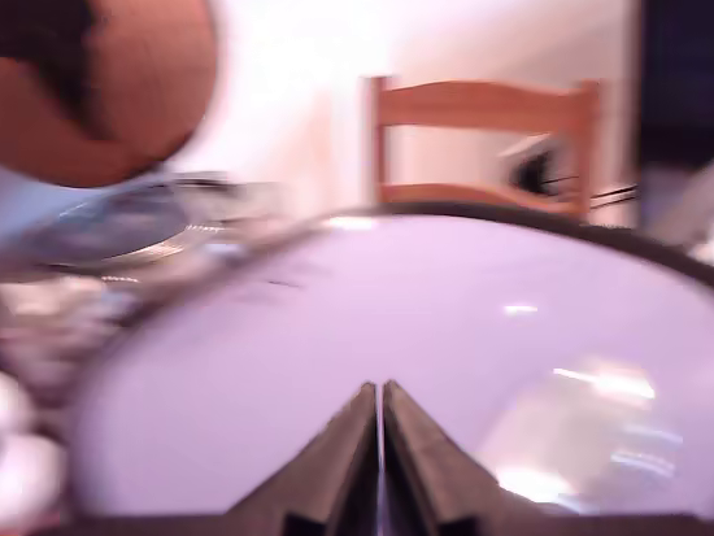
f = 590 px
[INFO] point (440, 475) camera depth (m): 0.09
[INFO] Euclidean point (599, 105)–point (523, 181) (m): 0.51
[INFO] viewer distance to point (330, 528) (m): 0.08
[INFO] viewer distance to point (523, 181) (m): 1.16
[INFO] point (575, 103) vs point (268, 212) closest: point (268, 212)
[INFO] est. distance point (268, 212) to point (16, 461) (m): 0.30
